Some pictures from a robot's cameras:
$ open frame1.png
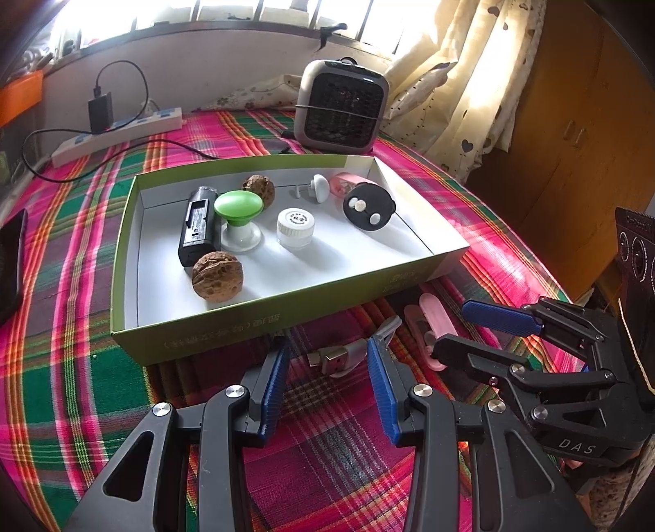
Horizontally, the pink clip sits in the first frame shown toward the right.
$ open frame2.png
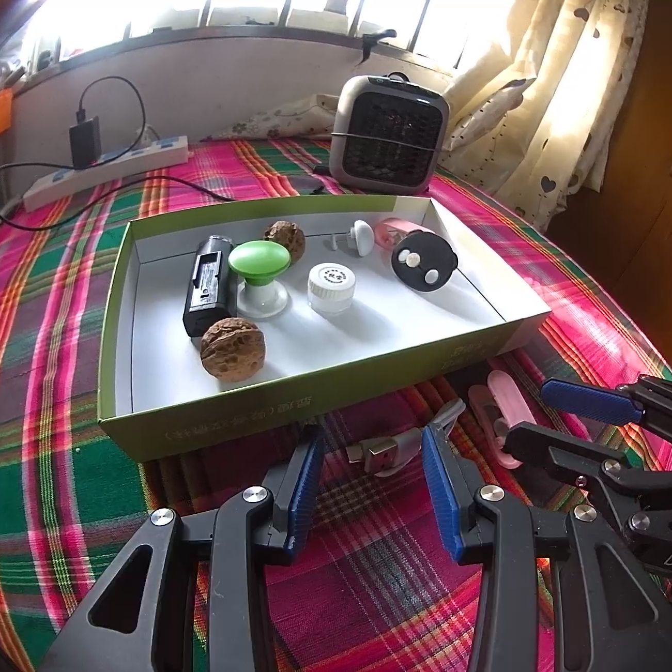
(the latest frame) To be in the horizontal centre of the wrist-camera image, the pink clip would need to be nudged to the left.
